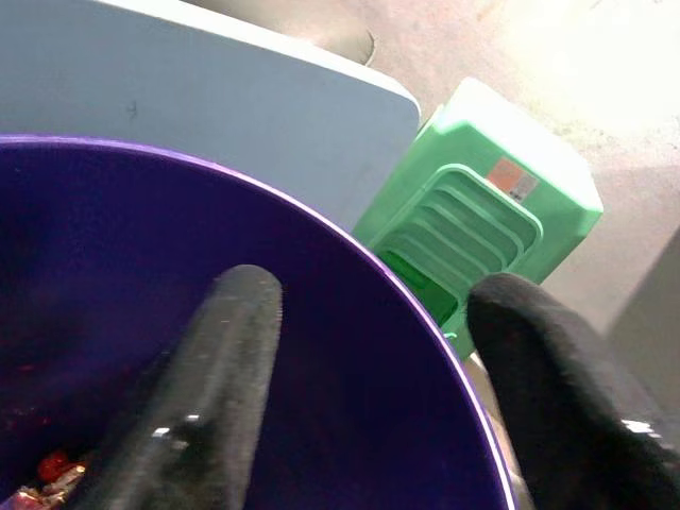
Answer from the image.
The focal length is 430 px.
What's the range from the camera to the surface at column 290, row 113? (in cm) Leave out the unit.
27.6

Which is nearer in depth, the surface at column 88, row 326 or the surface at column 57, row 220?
surface at column 57, row 220

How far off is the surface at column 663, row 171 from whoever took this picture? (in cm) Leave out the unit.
80.5

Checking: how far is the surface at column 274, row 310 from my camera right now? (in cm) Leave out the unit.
8.7

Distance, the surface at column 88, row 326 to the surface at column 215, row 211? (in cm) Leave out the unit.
11.0

